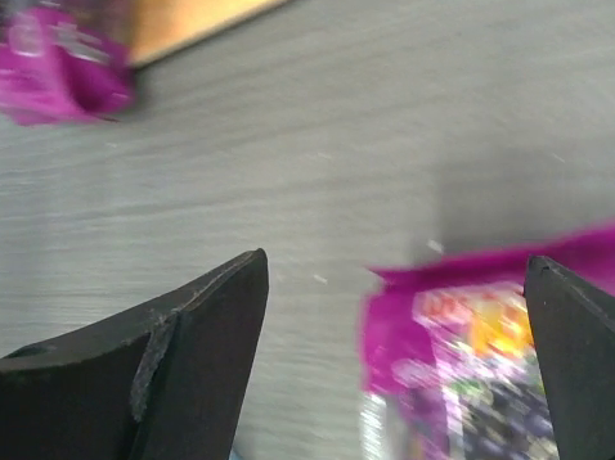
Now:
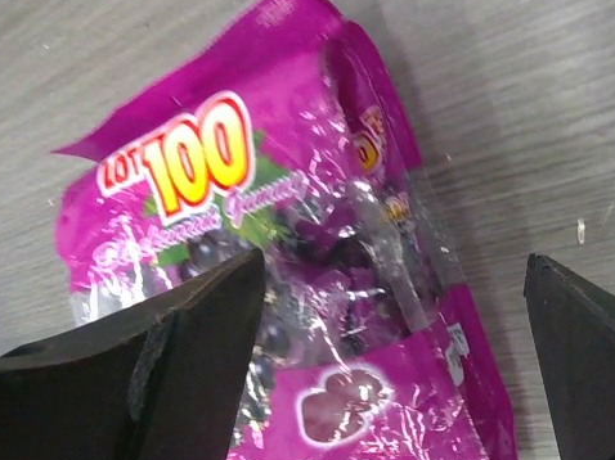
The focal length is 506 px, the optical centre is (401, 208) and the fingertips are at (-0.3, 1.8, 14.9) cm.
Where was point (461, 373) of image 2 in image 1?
out of view
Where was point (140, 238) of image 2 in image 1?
[442, 366]
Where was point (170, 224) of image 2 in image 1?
[475, 363]
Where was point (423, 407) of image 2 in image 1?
out of view
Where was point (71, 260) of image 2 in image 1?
[369, 363]
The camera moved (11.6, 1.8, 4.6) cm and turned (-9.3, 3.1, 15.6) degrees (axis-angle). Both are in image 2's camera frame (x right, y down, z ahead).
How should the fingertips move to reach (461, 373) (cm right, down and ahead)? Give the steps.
Same point in image 1: out of view, so can't triangulate
Depth: about 16.0 cm
Right of the camera = (x - centre x) * depth / focal length = (461 - 401) * 16.0 / 506 = 1.9 cm
Down from the camera = (y - centre y) * depth / focal length = (373 - 208) * 16.0 / 506 = 5.2 cm
Offset = (right, down, depth) - fingertips = (1.9, 5.2, 16.0) - (-0.3, 1.8, 14.9) = (2.2, 3.4, 1.1) cm
Between the fingers? no
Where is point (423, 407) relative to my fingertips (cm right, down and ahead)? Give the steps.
Same point in image 1: out of view, so can't triangulate
Depth: about 15.3 cm
Right of the camera = (x - centre x) * depth / focal length = (423 - 401) * 15.3 / 506 = 0.7 cm
Down from the camera = (y - centre y) * depth / focal length = (407 - 208) * 15.3 / 506 = 6.0 cm
Offset = (right, down, depth) - fingertips = (0.7, 6.0, 15.3) - (-0.3, 1.8, 14.9) = (1.0, 4.2, 0.4) cm
Between the fingers? no
